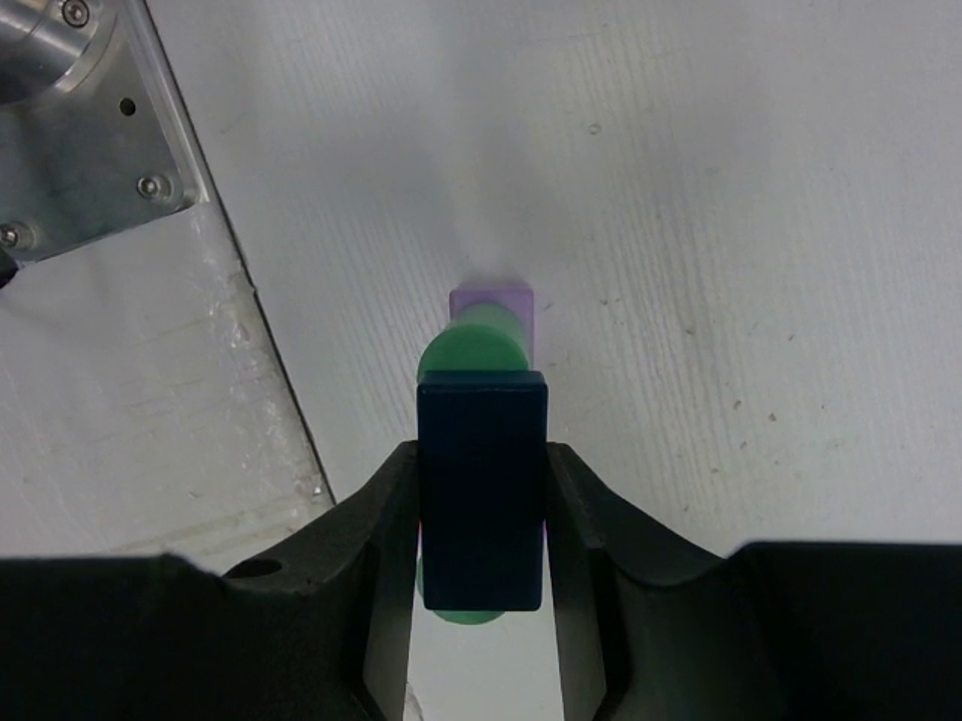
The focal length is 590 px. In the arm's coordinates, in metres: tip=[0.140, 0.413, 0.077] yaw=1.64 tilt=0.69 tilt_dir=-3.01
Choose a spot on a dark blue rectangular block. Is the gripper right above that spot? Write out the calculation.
Dark blue rectangular block: at (483, 421)
Where the gripper would land: (487, 441)
Error right in the picture ≈ 0.000 m
Error up in the picture ≈ 0.009 m
Picture right, in the arm's axes = (cos(yaw), sin(yaw)) = (cos(1.64), sin(1.64)) = (-0.069, 0.998)
Picture up, in the arm's axes = (-sin(yaw), cos(yaw)) = (-0.998, -0.069)
Move = error right × picture right + error up × picture up = 0.000 × (-0.069, 0.998) + 0.009 × (-0.998, -0.069) = (-0.009, -0.001) m
Target = tip + move = (0.140, 0.413) + (-0.009, -0.001) = (0.131, 0.412) m
Distance to move = √((-0.009)² + (-0.001)²) = 0.009 m
Lined up (within 0.02 m)? 0.009 < 0.02, so yes
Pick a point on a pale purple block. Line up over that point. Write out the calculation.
Pale purple block: at (516, 299)
Where the gripper would land: (487, 441)
Error right in the picture ≈ 0.006 m
Error up in the picture ≈ 0.030 m
Picture right, in the arm's axes = (cos(yaw), sin(yaw)) = (cos(1.64), sin(1.64)) = (-0.069, 0.998)
Picture up, in the arm's axes = (-sin(yaw), cos(yaw)) = (-0.998, -0.069)
Move = error right × picture right + error up × picture up = 0.006 × (-0.069, 0.998) + 0.030 × (-0.998, -0.069) = (-0.030, 0.004) m
Target = tip + move = (0.140, 0.413) + (-0.030, 0.004) = (0.110, 0.417) m
Distance to move = √((-0.030)² + 0.004²) = 0.030 m
Lined up already (within 0.02 m)? 0.030 ≥ 0.02, so no
